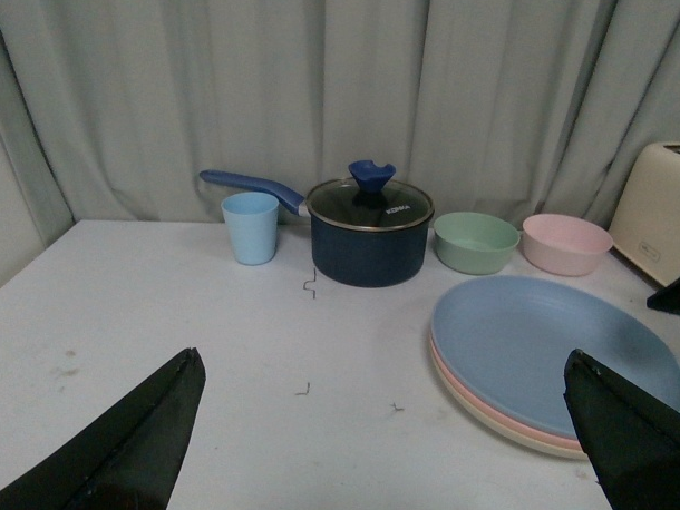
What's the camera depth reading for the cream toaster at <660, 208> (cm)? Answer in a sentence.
From the lens, the cream toaster at <660, 208> is about 58.5cm away.
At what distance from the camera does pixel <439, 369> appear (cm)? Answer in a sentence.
The estimated depth of pixel <439, 369> from the camera is 42.1cm.
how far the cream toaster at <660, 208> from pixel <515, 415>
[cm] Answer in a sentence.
The distance from the cream toaster at <660, 208> to pixel <515, 415> is 41.1cm.
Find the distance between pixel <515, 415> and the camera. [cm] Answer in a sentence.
The range from the camera to pixel <515, 415> is 35.4cm.
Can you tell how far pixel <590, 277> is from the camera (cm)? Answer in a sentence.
Pixel <590, 277> lies at roughly 62.1cm from the camera.
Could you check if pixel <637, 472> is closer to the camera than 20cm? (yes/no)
yes
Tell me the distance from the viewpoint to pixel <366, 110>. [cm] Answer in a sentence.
From where the picture was taken, pixel <366, 110> is about 60.8cm away.
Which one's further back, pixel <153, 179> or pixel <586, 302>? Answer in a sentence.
Between pixel <153, 179> and pixel <586, 302>, the more distant from the lens is pixel <153, 179>.
